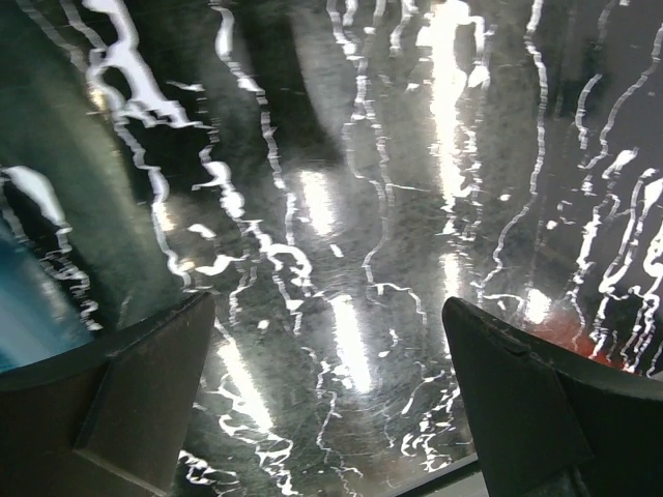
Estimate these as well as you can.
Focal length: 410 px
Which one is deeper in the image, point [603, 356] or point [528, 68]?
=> Point [603, 356]
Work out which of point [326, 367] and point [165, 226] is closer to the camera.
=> Point [165, 226]
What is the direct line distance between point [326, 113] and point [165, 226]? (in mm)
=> Roughly 87 millimeters
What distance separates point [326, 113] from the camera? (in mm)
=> Roughly 174 millimeters
